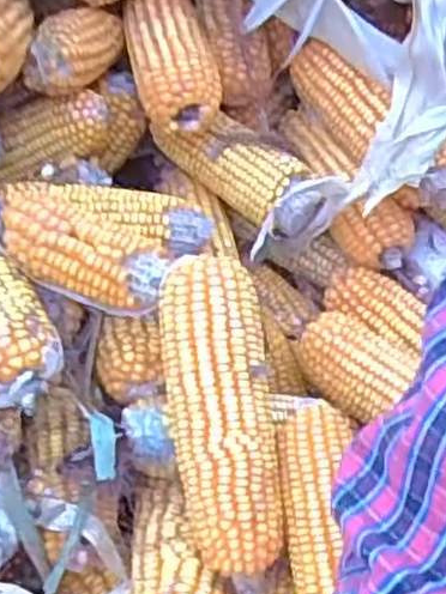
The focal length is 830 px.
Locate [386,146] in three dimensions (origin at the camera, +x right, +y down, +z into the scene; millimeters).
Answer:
(99, -91, 502)

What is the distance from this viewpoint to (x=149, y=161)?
23.87 inches

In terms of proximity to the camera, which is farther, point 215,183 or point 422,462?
point 215,183

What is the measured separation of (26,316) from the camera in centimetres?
43.3

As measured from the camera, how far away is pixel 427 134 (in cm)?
49.7

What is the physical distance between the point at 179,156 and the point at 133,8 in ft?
0.307

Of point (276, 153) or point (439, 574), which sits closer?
point (439, 574)

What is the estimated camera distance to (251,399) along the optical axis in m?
0.429

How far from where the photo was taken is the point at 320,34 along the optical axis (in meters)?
0.522

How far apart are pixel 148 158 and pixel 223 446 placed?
26.4cm

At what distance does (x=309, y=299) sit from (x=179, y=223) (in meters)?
0.129

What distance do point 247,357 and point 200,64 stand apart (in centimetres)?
18.2

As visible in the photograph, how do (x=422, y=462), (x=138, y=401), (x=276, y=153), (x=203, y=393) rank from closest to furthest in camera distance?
(x=422, y=462) → (x=203, y=393) → (x=138, y=401) → (x=276, y=153)

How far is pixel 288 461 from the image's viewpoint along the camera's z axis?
437 mm

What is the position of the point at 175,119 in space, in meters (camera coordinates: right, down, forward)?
(-0.028, -0.105, 0.499)

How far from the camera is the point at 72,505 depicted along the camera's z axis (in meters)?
0.438

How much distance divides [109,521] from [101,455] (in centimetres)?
4.1

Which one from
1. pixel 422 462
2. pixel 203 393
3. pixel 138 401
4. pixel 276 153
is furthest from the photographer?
pixel 276 153

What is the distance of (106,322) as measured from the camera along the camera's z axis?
1.599 ft

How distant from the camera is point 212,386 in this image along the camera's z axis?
1.397 feet

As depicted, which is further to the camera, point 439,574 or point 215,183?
point 215,183

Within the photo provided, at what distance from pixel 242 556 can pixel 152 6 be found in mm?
325

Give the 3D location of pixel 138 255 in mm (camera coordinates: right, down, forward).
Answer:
(-45, -22, 450)
